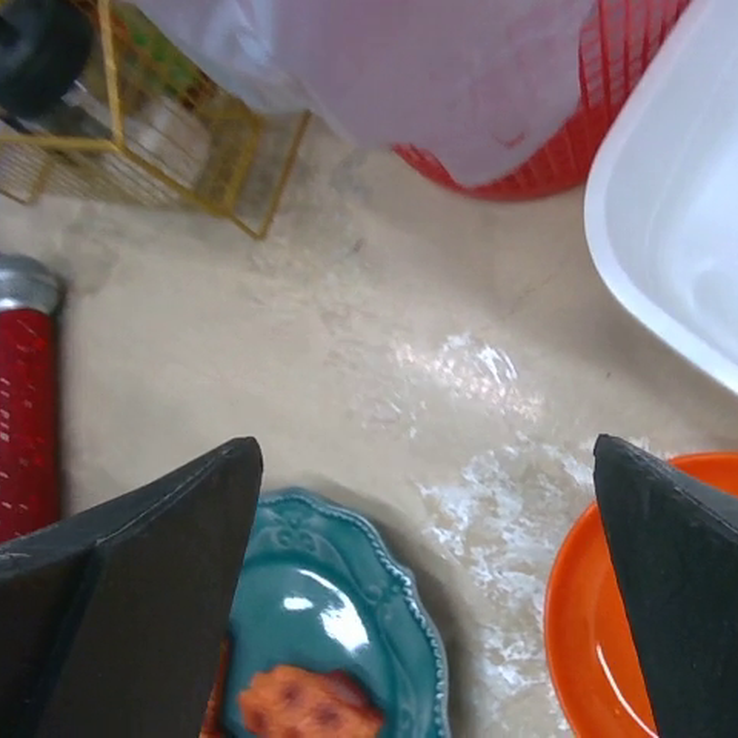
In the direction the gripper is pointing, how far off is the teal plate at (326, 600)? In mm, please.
approximately 31 mm
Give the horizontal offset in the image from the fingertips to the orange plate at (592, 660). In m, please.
right: 0.073 m
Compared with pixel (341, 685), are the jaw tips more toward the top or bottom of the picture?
top
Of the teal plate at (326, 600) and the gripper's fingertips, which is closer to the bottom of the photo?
the teal plate at (326, 600)
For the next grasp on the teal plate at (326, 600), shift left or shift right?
left
